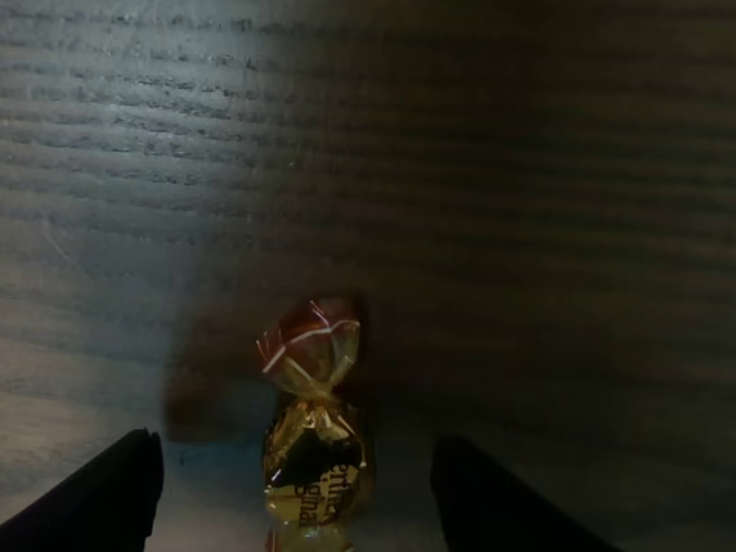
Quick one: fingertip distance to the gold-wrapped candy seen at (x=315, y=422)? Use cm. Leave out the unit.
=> 1.3
